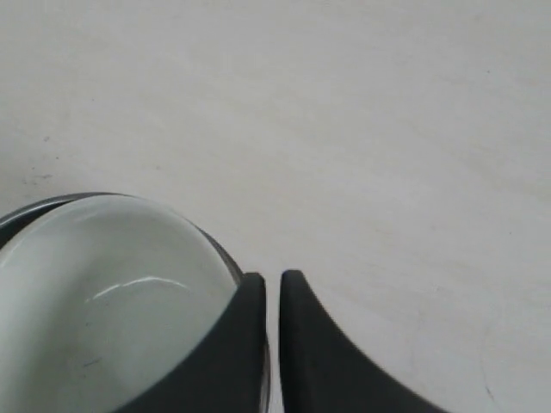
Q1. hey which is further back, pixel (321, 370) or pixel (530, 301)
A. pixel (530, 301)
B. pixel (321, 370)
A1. A.

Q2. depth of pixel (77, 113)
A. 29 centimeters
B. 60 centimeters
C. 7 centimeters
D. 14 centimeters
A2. A.

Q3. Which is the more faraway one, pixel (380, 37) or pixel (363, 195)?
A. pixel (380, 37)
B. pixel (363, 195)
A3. A.

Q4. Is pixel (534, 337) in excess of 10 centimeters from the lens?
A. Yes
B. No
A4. A.

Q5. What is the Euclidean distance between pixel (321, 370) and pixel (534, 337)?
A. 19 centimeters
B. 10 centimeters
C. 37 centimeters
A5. A.

